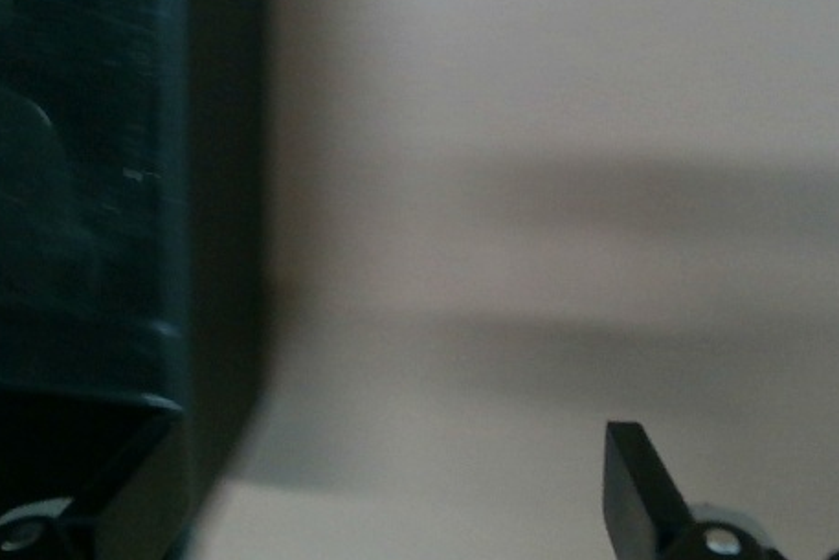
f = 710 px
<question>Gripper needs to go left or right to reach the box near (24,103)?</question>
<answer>Left</answer>
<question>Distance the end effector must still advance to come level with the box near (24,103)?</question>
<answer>Roughly 6 in</answer>
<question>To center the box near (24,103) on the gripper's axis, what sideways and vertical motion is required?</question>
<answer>7 in left, 3 in up</answer>
